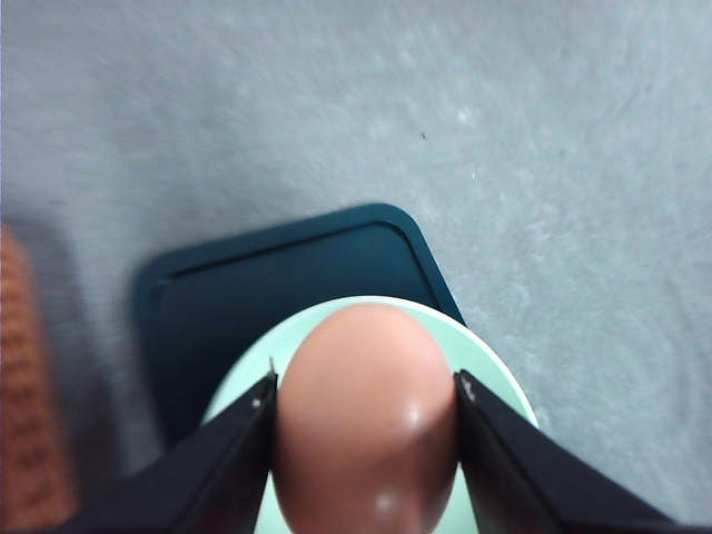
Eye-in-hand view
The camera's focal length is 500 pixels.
[request] Relative to the camera, is the surface at (409, 97) nearer than the surface at (352, 327)?
[reply] No.
[request] Tell me the distance from the viewpoint to the surface at (268, 23). In millimeters, please. Digits only.
[reply] 367
[request] Which of the surface at (114, 235) and the surface at (663, 318) is at the front, depth-wise?
[reply] surface at (114, 235)
[request] Checking: how far is the surface at (52, 209) from my camera right now? In millimeters, please. Digits only.
[reply] 267
[request] How distant is the surface at (352, 327) from the surface at (268, 23)? In millimeters, please. Digits only.
[reply] 327
[request] How far off is the surface at (439, 218) from the surface at (663, 318)? In millimeters, please. Digits only.
[reply] 163
